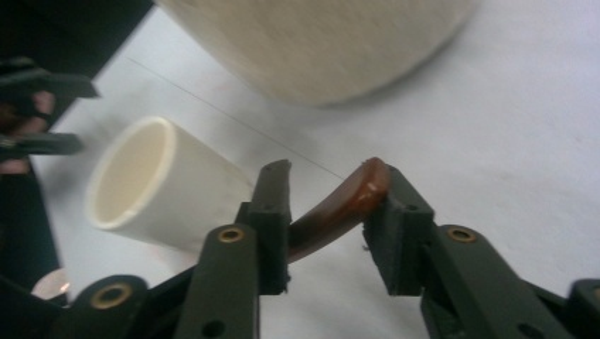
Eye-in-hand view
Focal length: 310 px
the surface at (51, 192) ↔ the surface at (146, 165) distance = 26.9 cm
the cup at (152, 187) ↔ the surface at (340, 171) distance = 9.6 cm
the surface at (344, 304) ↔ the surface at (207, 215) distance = 8.1 cm
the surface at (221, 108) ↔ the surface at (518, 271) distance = 22.9 cm
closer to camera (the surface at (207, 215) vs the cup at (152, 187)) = The cup at (152, 187)
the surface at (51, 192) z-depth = 36.2 cm
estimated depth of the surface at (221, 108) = 26.3 cm
